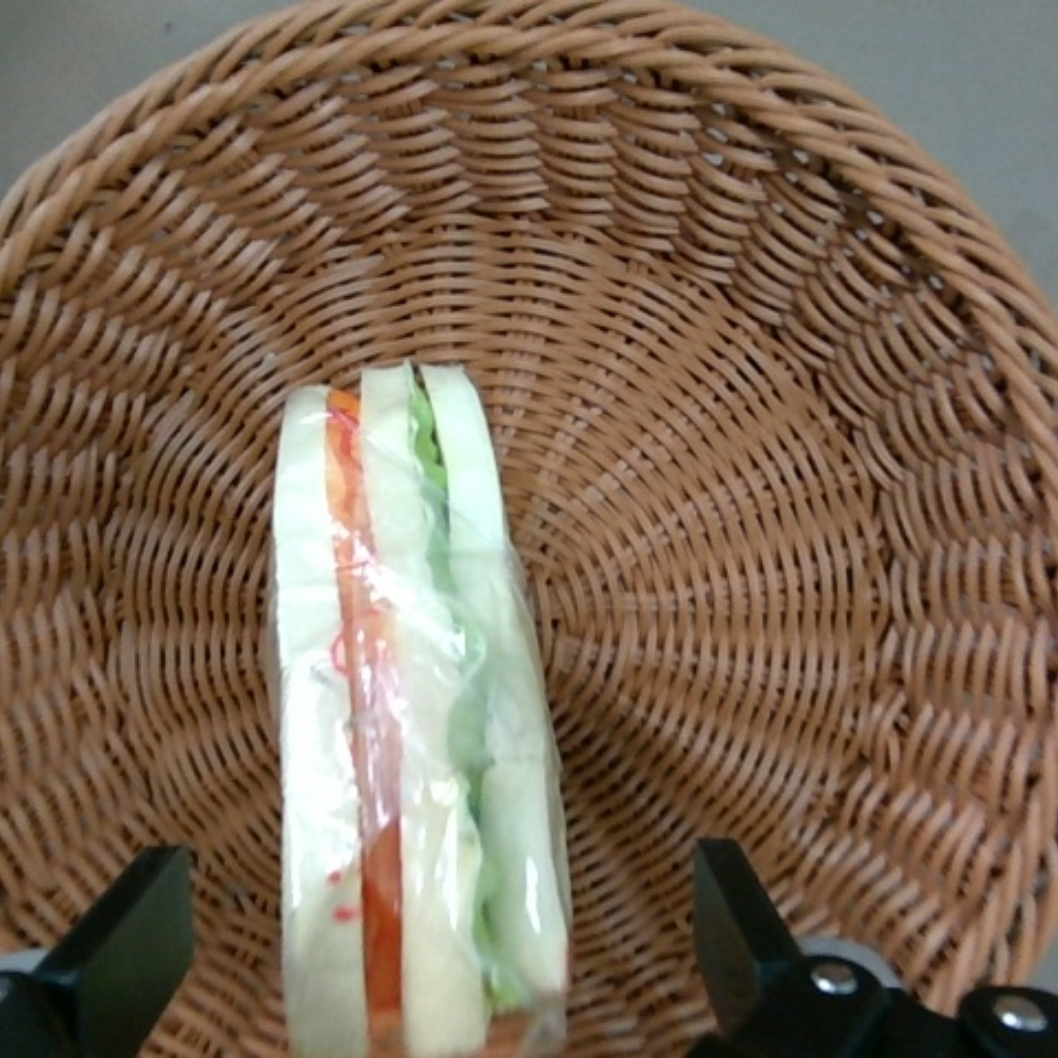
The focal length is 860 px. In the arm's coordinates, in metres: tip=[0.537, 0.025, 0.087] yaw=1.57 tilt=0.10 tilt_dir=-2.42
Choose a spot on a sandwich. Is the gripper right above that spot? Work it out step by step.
Sandwich: pixel (422, 730)
Spot straight below the gripper: (436, 815)
Gap right in the picture: about -0.001 m
Gap up in the picture: about 0.021 m
Picture right, in the arm's axes = (cos(yaw), sin(yaw)) = (cos(1.57), sin(1.57)) = (0.001, 1.000)
Picture up, in the arm's axes = (-sin(yaw), cos(yaw)) = (-1.000, 0.001)
Move = gap right * picture right + gap up * picture up = -0.001 * (0.001, 1.000) + 0.021 * (-1.000, 0.001) = (-0.021, -0.001) m
New position = tip + move = (0.537, 0.025) + (-0.021, -0.001) = (0.516, 0.024) m
Distance to move = sqrt((-0.021)^2 + (-0.001)^2) = 0.021 m
Lined up (within 0.02 m)? 0.021 >= 0.02, so no
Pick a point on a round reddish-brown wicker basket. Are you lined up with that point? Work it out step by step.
Round reddish-brown wicker basket: pixel (847, 441)
Spot straight below the gripper: (436, 815)
Gap right in the picture: about 0.100 m
Gap up in the picture: about 0.072 m
Picture right, in the arm's axes = (cos(yaw), sin(yaw)) = (cos(1.57), sin(1.57)) = (0.001, 1.000)
Picture up, in the arm's axes = (-sin(yaw), cos(yaw)) = (-1.000, 0.001)
Move = gap right * picture right + gap up * picture up = 0.100 * (0.001, 1.000) + 0.072 * (-1.000, 0.001) = (-0.072, 0.100) m
New position = tip + move = (0.537, 0.025) + (-0.072, 0.100) = (0.465, 0.125) m
Distance to move = sqrt((-0.072)^2 + 0.100^2) = 0.123 m
Lined up (within 0.02 m)? 0.123 >= 0.02, so no
